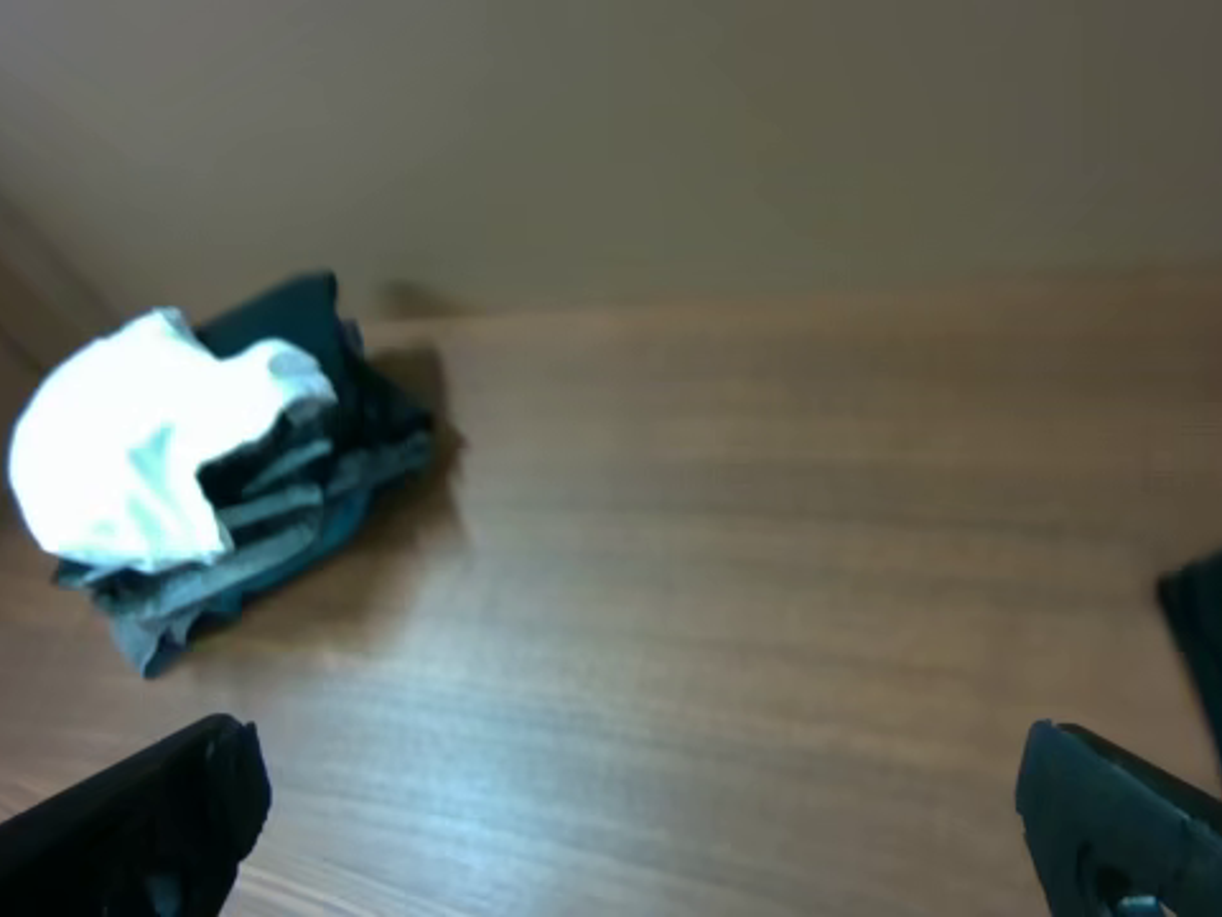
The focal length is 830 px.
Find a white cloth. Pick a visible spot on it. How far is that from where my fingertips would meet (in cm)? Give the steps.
Where the fingertips would meet: pixel (639, 759), depth ≈ 9.5 cm
White cloth: pixel (143, 408), depth ≈ 62.2 cm
Ahead = object depth − fingertip depth = 62.2 − 9.5 = 52.7 cm
Right of the fingertips ≈ -37.7 cm
Down from the fingertips ≈ -7.0 cm
Total distance = √(ahead² + right² + down²) = √(52.7² + (-37.7)² + (-7.0)²) = 65.2 cm
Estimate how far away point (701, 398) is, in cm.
66.0
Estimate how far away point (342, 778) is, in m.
0.540
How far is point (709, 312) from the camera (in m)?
0.723
